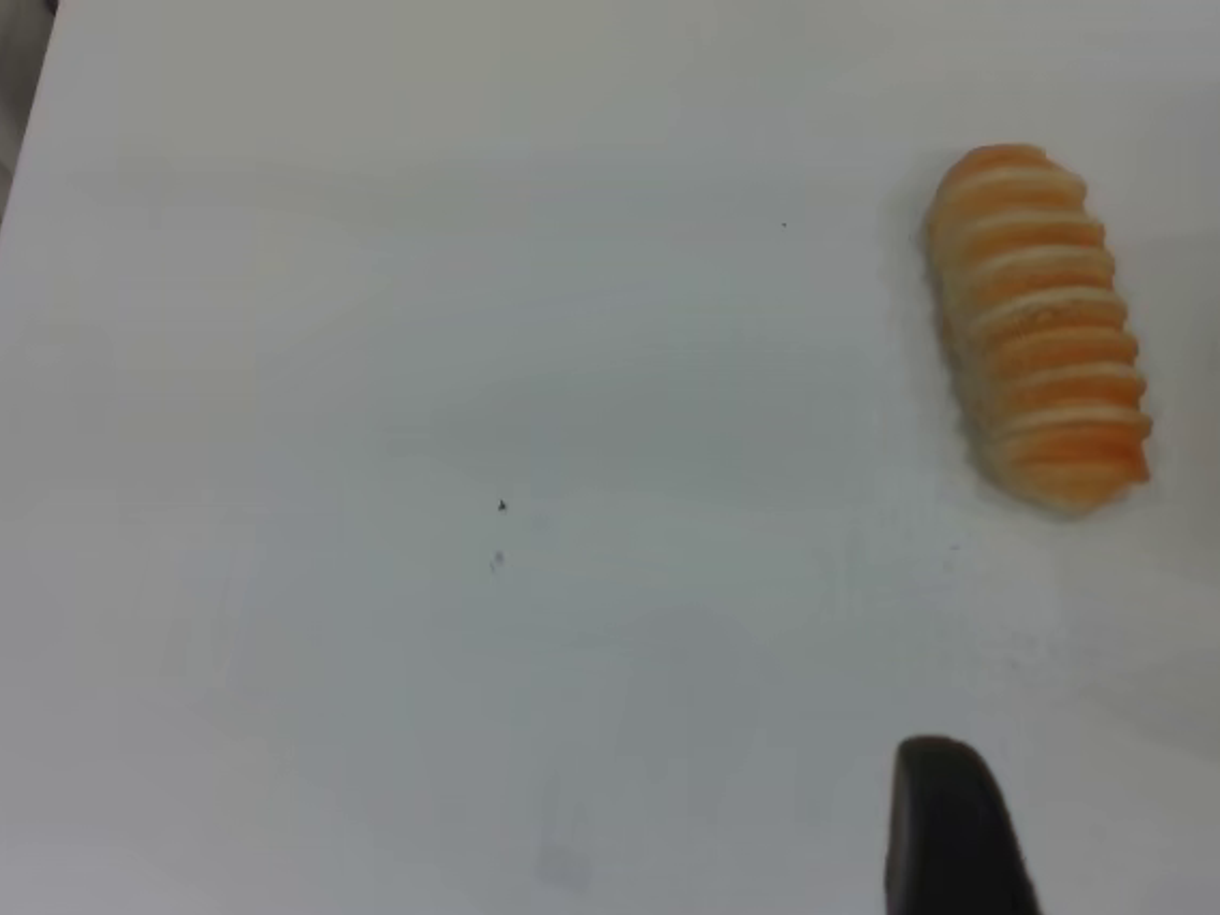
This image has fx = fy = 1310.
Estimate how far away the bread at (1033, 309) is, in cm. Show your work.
Actual size ≈ 14.8 cm
Edges: (996, 146), (1080, 513)
Size in pixels = √((1080 − 996)² + (513 − 146)²) = 376 px
Depth = focal length × actual size / size in pixels = 1310 × 14.8 / 376 = 51.6 cm
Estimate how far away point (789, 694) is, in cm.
46.1
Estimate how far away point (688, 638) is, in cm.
46.8
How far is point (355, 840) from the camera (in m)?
0.441
